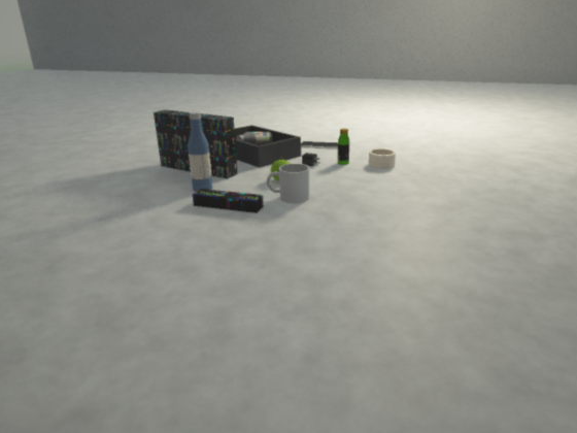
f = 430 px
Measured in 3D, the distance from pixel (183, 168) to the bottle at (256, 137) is 1 foot.
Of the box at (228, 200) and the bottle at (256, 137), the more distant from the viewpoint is the bottle.
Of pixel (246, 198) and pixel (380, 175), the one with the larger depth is pixel (380, 175).
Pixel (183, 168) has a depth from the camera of 5 feet.
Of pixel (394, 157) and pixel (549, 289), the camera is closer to pixel (549, 289).
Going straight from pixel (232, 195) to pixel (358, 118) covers 4 feet.
